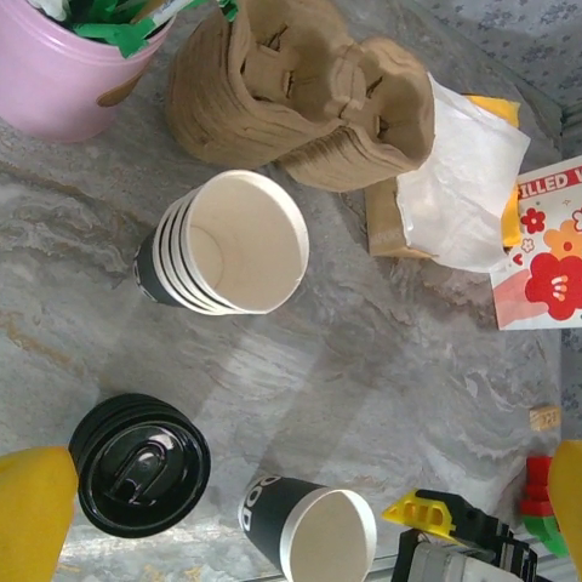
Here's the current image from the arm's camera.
If the photo were flipped upside down, which of the pink cup or the black lid would end up nearer the bottom edge?
The pink cup
Which way should the camera pan to bring the pink cup to the centre of the view, left or right?
Left
If this photo were rotated 180 degrees, which side would the black lid be on, right or left?
Right
In the camera's view, which way, right or left, should the black lid be pushed to move it toward the gripper?
Right
If the screen darkens row by row starting at the bottom, which of the black lid or the pink cup goes dark first?
The black lid
Which half of the photo would a careless crop have to discard to lose the pink cup, left or right?
Left
